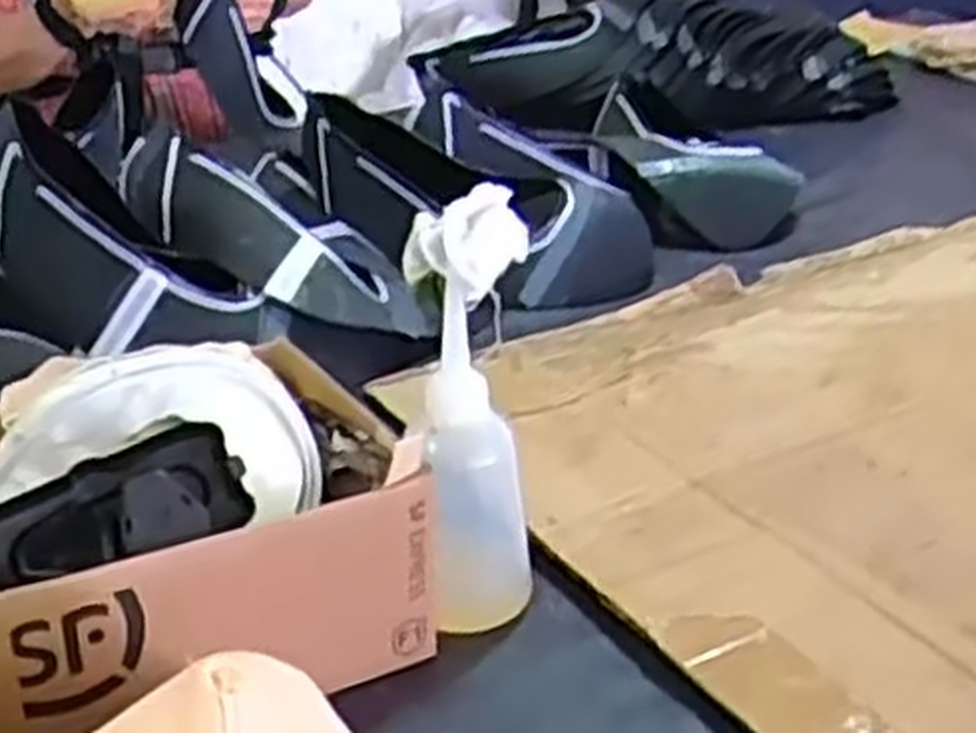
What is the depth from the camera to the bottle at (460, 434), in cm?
59.2
